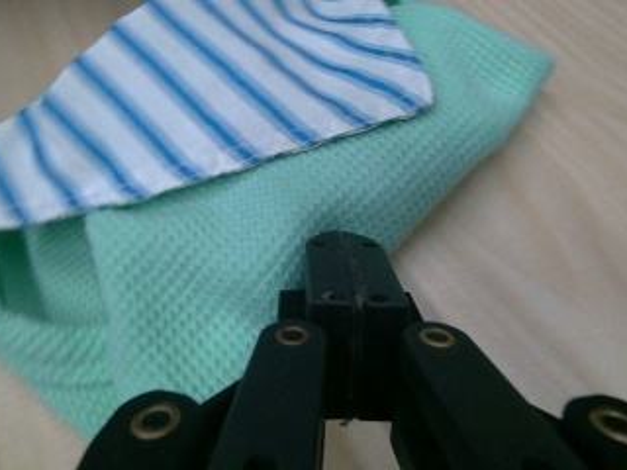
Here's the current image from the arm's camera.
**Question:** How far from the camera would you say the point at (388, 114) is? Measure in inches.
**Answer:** The camera is 5.3 in from the point at (388, 114).

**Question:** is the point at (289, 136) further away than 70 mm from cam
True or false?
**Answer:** true

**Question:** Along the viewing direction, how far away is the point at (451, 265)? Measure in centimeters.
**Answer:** The point at (451, 265) sits about 12.6 cm away.

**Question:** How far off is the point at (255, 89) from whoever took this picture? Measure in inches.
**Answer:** Maybe 5.4 in.

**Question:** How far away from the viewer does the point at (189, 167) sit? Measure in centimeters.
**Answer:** Estimated at 11.6 cm.

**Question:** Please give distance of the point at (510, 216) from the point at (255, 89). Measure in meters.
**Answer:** Just about 0.089 m.

